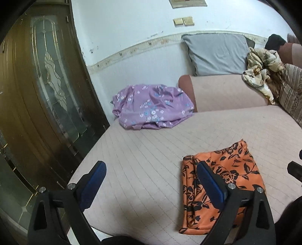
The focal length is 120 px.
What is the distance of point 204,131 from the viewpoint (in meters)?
0.45

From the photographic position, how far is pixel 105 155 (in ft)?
1.60

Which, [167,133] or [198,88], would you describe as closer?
[167,133]

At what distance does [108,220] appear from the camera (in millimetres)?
222

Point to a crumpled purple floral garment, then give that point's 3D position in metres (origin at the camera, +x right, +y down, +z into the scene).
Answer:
[153, 107], at (0.015, -0.112, 0.600)

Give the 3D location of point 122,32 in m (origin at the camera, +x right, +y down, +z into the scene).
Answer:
(-0.230, -0.808, 0.680)

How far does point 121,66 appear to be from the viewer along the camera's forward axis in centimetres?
86.7

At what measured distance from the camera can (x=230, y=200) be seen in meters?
0.05

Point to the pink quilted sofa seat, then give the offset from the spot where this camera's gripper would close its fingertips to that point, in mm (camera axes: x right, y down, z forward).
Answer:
[151,151], offset (4, 52, 311)

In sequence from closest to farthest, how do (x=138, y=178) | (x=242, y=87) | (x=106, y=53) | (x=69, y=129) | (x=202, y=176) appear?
(x=202, y=176) → (x=138, y=178) → (x=242, y=87) → (x=69, y=129) → (x=106, y=53)

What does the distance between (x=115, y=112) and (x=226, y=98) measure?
2.396ft

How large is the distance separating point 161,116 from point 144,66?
527 millimetres

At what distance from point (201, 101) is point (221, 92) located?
0.460 feet

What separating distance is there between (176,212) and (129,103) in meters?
0.69

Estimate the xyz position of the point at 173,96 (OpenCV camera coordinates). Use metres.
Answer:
(0.134, -0.190, 0.631)

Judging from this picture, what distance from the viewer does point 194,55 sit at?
24.06 inches

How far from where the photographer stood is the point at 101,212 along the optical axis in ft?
0.80

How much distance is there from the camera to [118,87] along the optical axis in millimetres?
981

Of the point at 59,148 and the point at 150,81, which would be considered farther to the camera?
the point at 150,81
